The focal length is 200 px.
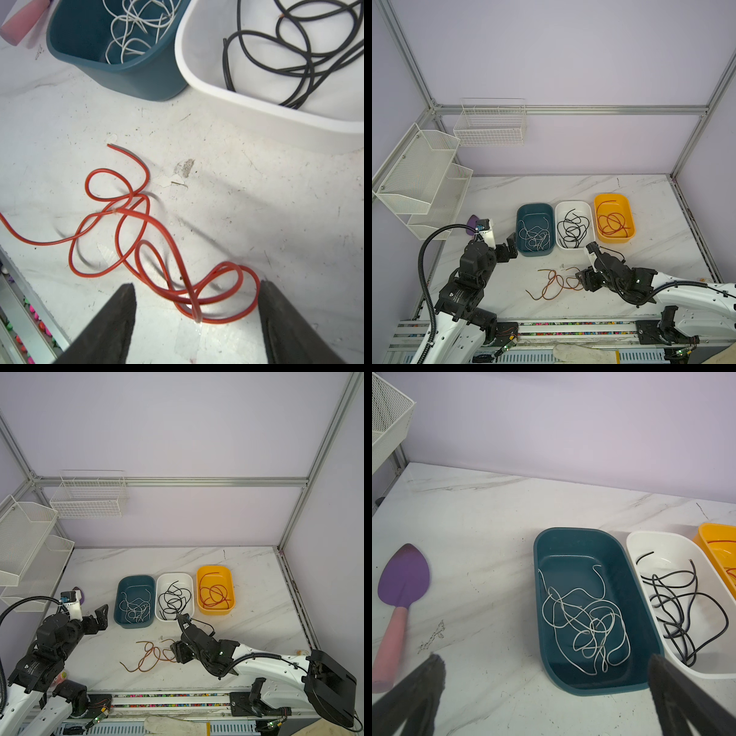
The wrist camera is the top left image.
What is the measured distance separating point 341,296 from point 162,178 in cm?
16.3

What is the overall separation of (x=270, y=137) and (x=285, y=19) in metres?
0.11

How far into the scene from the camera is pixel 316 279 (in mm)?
138

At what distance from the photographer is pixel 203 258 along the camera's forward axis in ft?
0.56

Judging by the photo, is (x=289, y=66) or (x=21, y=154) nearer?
(x=289, y=66)

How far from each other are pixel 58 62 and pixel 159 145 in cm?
23.6

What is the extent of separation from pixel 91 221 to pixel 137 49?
0.20m

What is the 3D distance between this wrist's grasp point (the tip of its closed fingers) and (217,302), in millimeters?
75

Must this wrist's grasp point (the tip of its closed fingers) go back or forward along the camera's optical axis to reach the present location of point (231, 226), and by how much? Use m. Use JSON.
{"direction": "forward", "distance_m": 0.072}

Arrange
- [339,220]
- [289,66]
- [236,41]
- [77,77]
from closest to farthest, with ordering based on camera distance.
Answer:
[339,220]
[289,66]
[236,41]
[77,77]

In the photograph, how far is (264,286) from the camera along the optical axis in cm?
8.7

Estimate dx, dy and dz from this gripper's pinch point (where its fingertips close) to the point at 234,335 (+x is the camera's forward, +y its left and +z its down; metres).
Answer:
(0.055, -0.034, 0.057)

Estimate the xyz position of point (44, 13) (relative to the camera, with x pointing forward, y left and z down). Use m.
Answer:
(0.369, 0.241, -0.280)

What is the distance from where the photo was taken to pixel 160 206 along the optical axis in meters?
0.20

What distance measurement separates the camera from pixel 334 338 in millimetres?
128

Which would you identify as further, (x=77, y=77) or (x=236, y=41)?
(x=77, y=77)

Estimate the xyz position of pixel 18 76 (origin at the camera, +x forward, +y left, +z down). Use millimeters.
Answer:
(353, 271, -165)

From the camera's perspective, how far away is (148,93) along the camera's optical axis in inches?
7.87

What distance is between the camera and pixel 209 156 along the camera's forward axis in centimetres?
18.9

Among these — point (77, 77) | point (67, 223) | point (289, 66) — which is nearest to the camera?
point (289, 66)

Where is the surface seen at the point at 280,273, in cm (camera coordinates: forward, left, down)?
(14.7, -7.3, 6.2)

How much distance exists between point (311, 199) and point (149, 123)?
169 mm

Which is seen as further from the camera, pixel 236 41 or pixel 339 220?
pixel 236 41

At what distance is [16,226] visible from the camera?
0.879 ft

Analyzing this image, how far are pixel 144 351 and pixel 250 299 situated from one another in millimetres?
97

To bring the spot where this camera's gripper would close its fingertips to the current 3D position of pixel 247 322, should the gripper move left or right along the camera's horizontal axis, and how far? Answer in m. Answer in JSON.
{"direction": "right", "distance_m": 0.043}

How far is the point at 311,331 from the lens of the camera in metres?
0.06
